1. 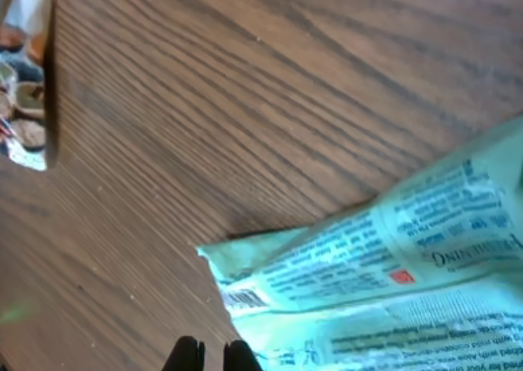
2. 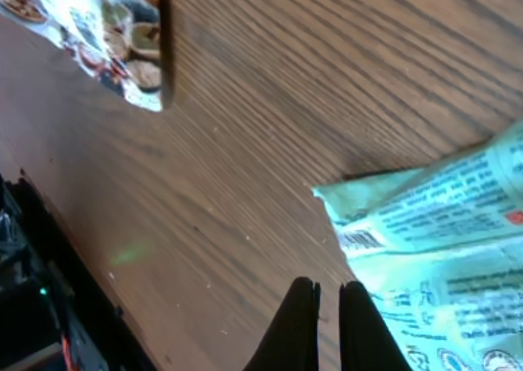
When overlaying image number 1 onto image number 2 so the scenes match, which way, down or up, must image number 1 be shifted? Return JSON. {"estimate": "up"}
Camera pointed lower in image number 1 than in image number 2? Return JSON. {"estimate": "no"}
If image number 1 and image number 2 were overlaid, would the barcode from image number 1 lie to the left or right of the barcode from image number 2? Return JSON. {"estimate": "left"}
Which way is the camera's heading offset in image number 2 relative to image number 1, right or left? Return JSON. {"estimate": "left"}
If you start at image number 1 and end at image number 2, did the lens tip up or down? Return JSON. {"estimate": "down"}
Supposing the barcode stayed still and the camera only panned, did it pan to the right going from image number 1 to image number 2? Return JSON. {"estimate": "no"}
